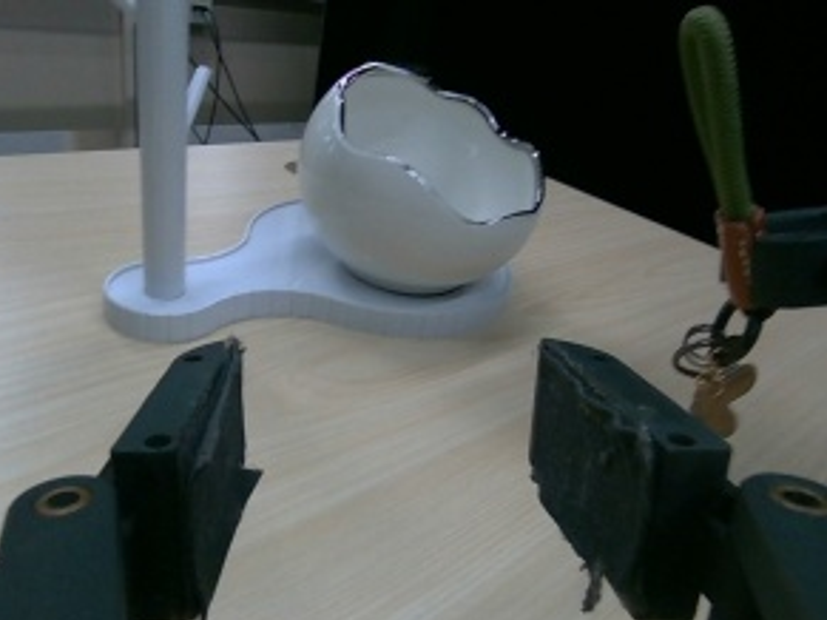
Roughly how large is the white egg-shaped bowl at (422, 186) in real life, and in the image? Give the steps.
Actual size: about 12.5 cm
Opposite edges: (303, 140), (528, 236)
Apparent size = sqrt((528 - 303)^2 + (236 - 140)^2) = 245 px
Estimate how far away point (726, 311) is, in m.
0.226
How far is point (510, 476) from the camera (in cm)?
25.0
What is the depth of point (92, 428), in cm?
23.6
